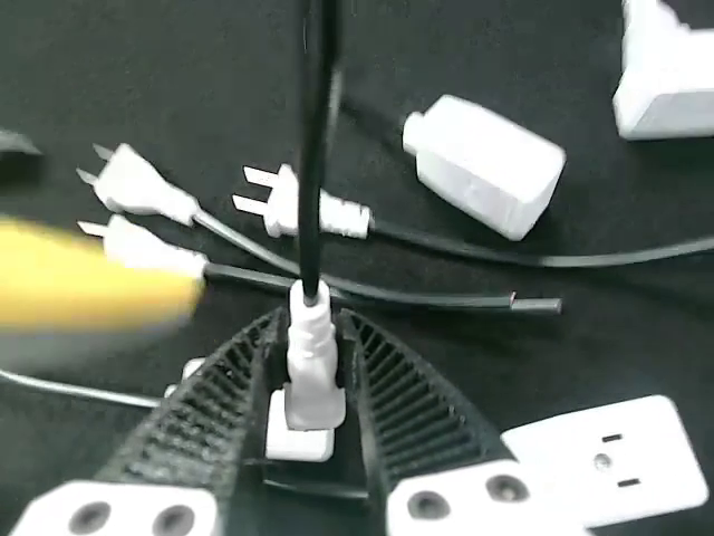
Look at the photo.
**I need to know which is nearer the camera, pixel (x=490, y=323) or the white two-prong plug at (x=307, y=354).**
The white two-prong plug at (x=307, y=354) is nearer the lens.

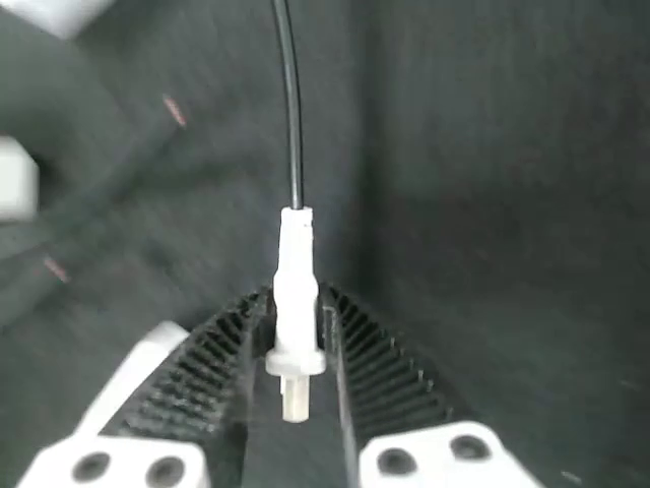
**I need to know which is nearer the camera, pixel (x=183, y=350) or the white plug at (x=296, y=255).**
Pixel (x=183, y=350) is nearer the lens.

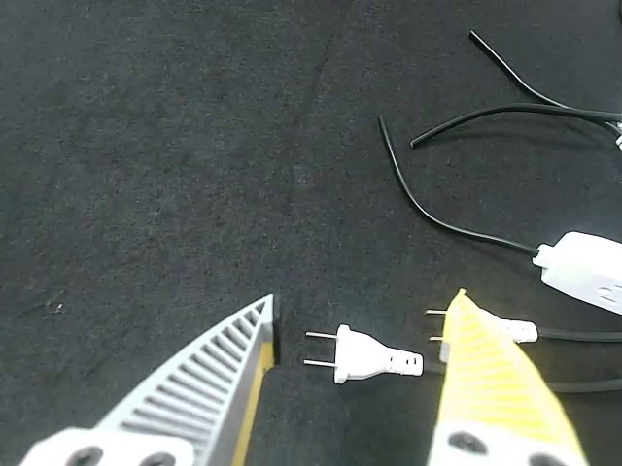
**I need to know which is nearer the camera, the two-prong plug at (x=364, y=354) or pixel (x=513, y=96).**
The two-prong plug at (x=364, y=354) is nearer the lens.

